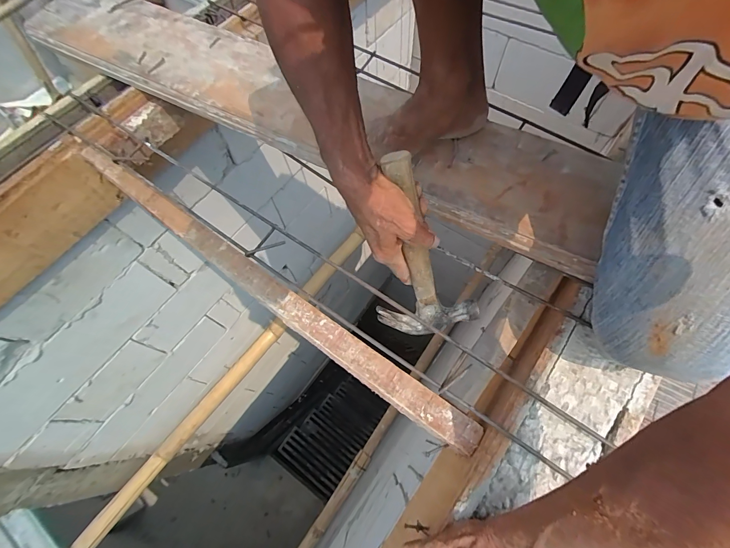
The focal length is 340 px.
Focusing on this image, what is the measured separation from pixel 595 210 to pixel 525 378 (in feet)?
0.74

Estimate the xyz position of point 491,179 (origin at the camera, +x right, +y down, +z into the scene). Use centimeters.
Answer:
(17.1, -12.7, 46.5)

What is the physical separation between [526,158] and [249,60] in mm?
492

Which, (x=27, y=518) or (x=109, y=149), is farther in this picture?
(x=27, y=518)

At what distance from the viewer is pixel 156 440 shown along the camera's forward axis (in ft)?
4.65

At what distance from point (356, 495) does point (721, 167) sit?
166.3cm

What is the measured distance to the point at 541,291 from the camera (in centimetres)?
46.7

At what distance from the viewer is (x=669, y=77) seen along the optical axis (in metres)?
0.21

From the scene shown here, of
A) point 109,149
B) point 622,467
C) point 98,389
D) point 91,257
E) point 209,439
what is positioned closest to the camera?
point 622,467

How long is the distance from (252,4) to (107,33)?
0.29 meters

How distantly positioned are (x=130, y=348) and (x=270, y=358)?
1104 millimetres

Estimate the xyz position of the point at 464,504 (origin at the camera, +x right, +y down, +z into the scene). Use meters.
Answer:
(0.099, 0.229, 0.341)

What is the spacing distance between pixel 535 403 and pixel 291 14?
44.0 cm

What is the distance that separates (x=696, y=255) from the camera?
0.27m

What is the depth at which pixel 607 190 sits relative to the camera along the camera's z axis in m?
0.43

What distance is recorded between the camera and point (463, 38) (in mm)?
383

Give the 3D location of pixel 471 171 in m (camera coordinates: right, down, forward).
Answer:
(0.145, -0.141, 0.471)

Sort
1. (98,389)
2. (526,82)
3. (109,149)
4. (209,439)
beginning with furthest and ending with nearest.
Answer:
(209,439), (526,82), (98,389), (109,149)

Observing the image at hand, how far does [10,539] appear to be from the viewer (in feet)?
3.96

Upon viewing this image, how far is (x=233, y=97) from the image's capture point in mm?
570

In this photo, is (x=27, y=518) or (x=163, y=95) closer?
(x=163, y=95)

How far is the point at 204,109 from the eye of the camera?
56.7 cm
